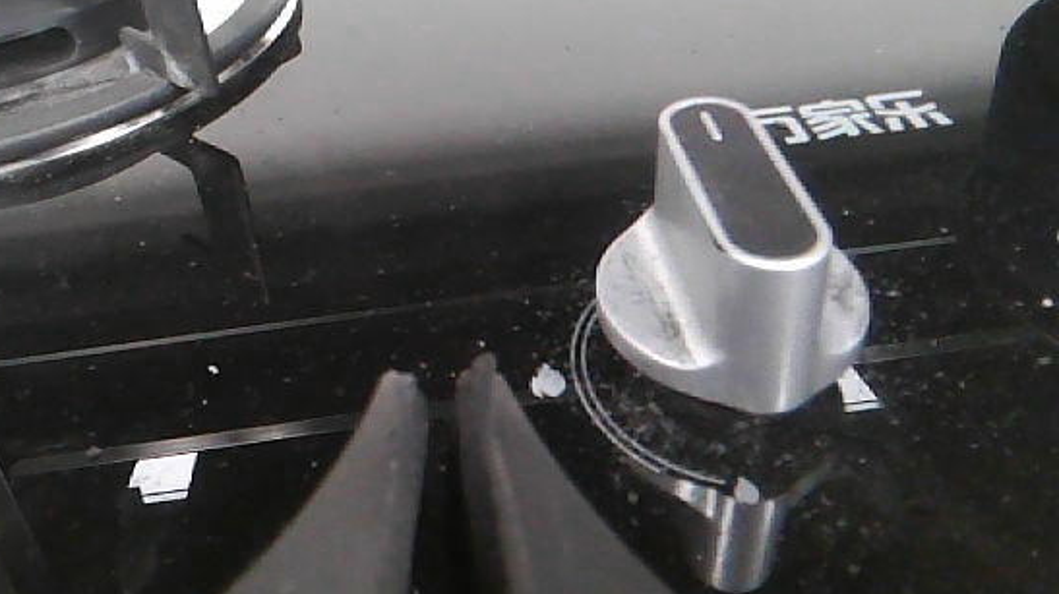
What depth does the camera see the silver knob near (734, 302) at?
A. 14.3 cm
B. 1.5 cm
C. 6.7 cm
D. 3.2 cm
A

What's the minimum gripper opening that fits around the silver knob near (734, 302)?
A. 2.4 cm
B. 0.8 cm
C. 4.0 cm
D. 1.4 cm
C

